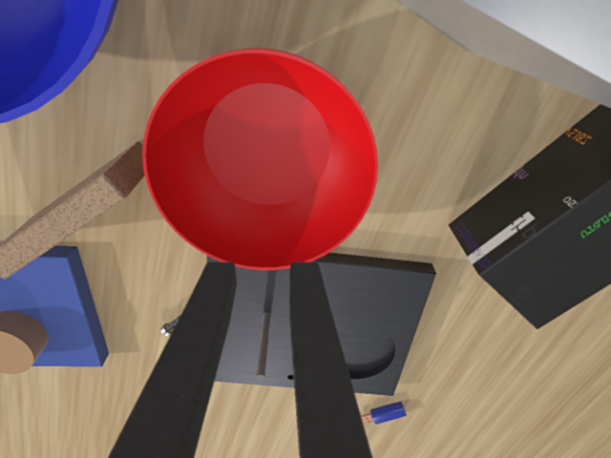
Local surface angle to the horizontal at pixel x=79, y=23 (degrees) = 47
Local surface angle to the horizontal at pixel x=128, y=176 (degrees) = 90
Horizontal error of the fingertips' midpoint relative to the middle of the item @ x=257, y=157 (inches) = 0.4
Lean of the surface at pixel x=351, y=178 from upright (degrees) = 32
